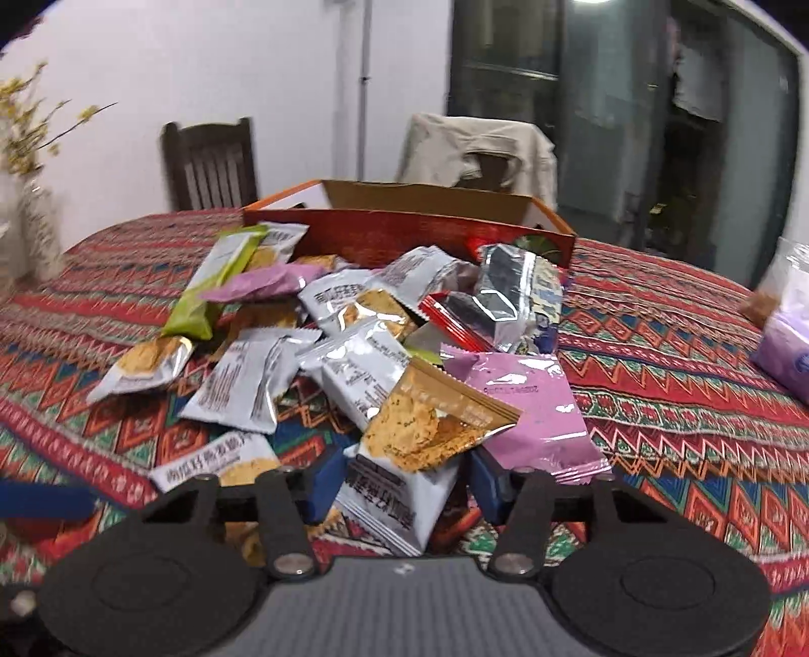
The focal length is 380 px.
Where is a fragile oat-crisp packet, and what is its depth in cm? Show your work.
Position in the image: (431, 418)
Opposite edges: (418, 470), (463, 383)
Size in pixels = √((463 - 418)² + (470 - 383)²) = 98 px
Physical size ≈ 3.7 cm
Depth = focal length · physical size / size in pixels = 380 · 3.7 / 98 = 14.3 cm
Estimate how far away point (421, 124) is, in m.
1.07
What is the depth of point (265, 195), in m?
1.20
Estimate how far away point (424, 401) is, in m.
0.14
